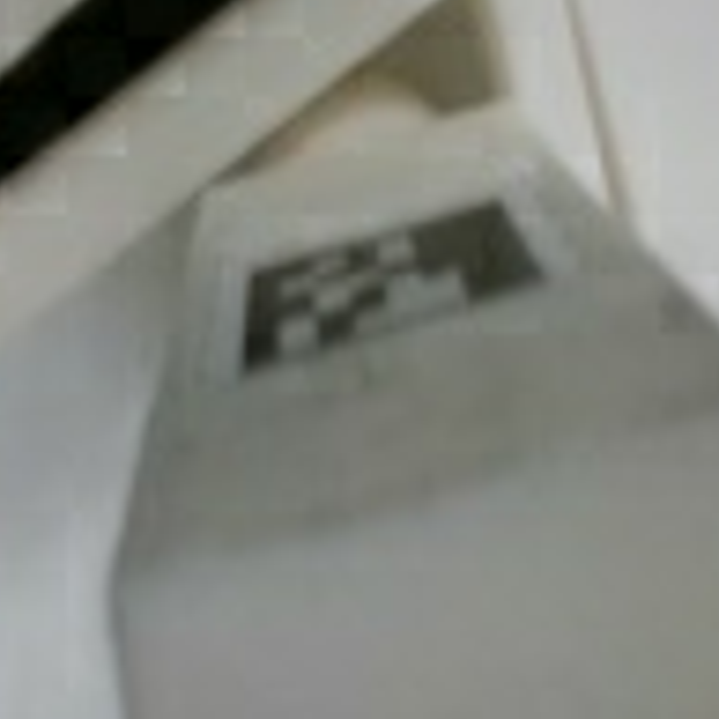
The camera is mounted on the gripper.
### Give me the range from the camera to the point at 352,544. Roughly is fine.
6 cm

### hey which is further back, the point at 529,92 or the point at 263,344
the point at 529,92

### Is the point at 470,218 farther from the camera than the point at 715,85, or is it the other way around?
the point at 715,85

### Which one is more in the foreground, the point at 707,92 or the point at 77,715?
the point at 707,92

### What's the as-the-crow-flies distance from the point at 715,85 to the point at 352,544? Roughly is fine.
7 cm

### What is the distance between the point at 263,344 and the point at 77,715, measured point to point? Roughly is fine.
8 cm

